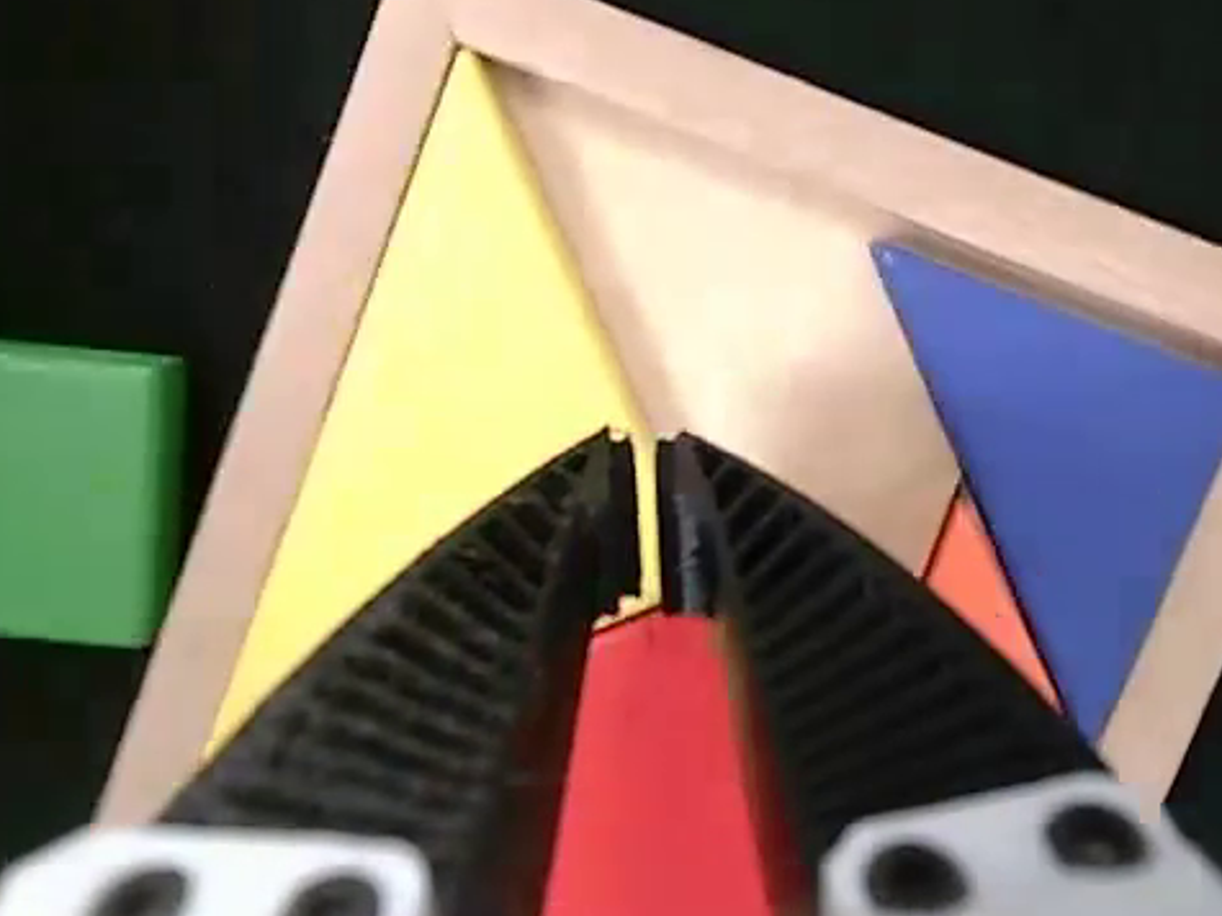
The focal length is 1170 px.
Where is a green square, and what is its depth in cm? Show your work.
Location: (55, 443)
Edges: (45, 637), (55, 349)
Size in pixels = sqrt((55 - 45)**2 + (637 - 349)**2) = 288 px
Actual size ~ 3.6 cm
Distance = focal length * actual size / size in pixels = 1170 * 3.6 / 288 = 14.6 cm
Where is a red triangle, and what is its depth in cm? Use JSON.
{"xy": [654, 850], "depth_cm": 14.6}
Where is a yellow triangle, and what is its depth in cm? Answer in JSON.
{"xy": [482, 366], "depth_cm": 14.1}
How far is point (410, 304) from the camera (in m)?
0.140
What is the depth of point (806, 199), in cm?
14.4
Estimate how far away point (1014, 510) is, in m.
0.143
